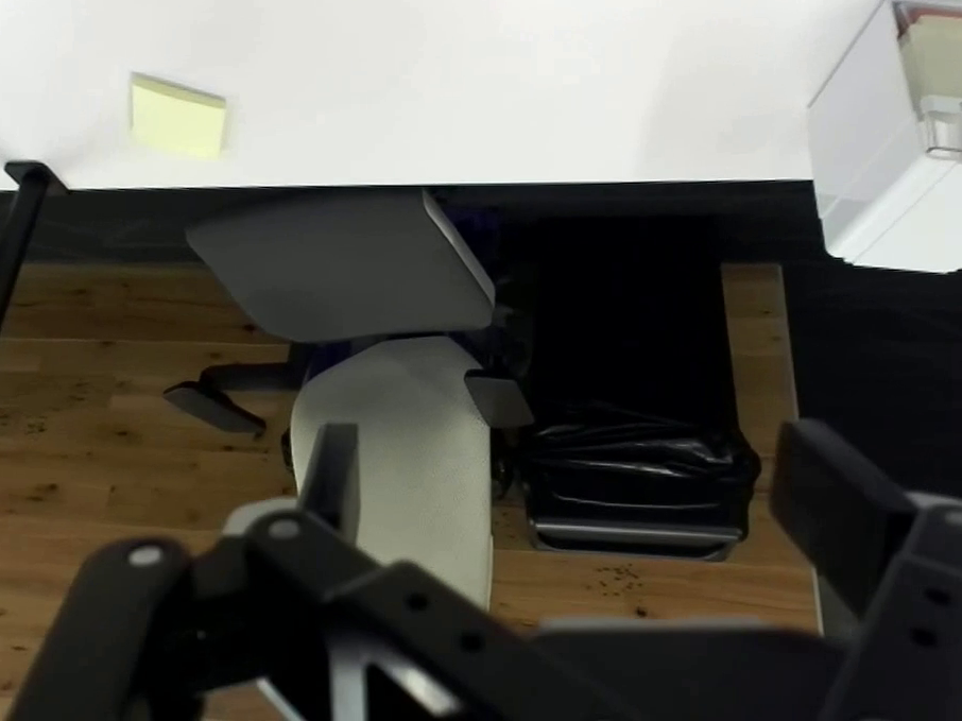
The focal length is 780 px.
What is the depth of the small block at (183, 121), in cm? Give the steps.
True size: about 8.3 cm
Opposite edges: (130, 106), (222, 132)
Size in the image = sqrt((222 - 130)^2 + (132 - 106)^2) = 96 px
Distance = focal length * true size / size in the image = 780 * 8.3 / 96 = 67.4 cm
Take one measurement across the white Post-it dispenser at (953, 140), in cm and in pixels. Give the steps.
True size: about 17.7 cm
Opposite edges: (953, 6), (953, 270)
Size in the image = 270 - 6 = 264 px
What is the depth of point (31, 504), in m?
2.363
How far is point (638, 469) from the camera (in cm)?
171.8
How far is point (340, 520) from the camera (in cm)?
12.8
